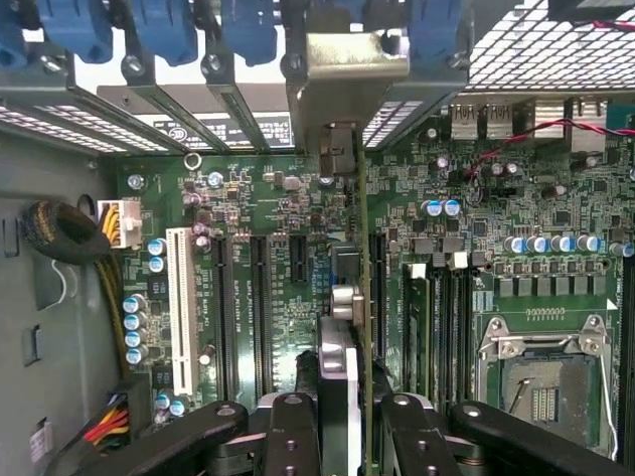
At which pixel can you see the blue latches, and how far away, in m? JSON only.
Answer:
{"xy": [248, 22], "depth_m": 0.089}

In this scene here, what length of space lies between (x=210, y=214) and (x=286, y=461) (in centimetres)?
15.2

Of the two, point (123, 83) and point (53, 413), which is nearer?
point (123, 83)

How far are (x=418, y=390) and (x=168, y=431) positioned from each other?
0.16 metres

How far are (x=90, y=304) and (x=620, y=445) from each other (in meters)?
0.30

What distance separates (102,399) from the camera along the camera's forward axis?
7.80 inches

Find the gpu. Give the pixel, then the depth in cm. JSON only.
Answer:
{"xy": [343, 351], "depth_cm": 12.1}

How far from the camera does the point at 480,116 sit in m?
0.20

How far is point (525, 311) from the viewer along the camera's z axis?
0.22 metres

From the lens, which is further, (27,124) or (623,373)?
(623,373)

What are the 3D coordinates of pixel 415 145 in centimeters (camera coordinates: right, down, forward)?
(5.2, -4.9, 21.1)

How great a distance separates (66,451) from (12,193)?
4.17 inches

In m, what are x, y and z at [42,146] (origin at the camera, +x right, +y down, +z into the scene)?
(-0.112, -0.037, 0.160)

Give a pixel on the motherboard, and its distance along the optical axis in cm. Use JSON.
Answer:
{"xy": [268, 229], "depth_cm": 21.1}

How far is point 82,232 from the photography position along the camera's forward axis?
6.49 inches

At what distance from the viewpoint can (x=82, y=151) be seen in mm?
182

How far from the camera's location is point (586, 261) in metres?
0.22

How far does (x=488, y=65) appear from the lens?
14.2 cm

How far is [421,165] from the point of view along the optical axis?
21.2 cm

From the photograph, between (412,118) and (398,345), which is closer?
(412,118)
